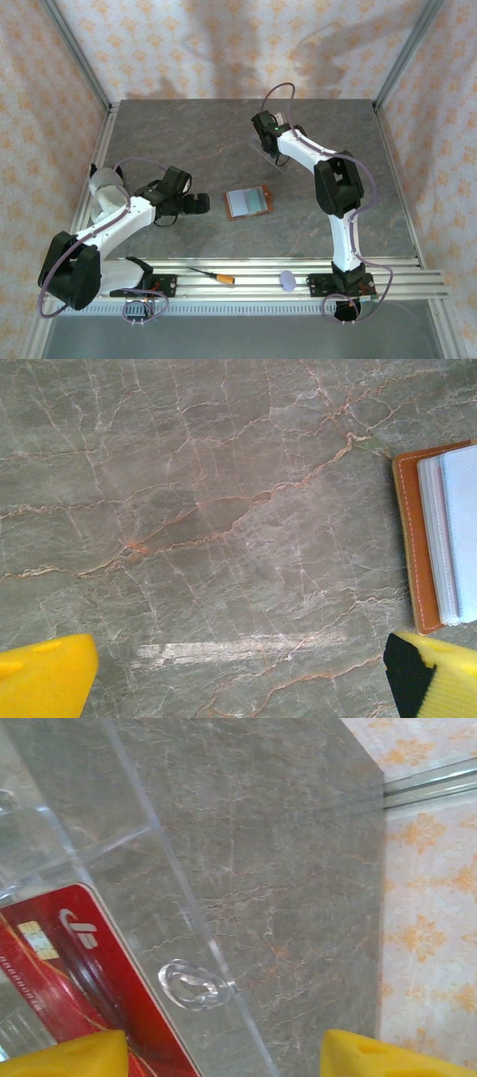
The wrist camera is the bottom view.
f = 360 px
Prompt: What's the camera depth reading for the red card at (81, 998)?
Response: 0.093 m

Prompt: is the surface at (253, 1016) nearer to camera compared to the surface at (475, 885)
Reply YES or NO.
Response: YES

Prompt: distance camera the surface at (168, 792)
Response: 0.214 m

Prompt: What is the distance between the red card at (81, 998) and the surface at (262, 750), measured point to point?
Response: 0.249 m

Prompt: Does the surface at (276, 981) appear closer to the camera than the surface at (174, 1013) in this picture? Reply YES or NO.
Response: NO

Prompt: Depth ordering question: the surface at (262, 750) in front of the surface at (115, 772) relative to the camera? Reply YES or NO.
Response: NO

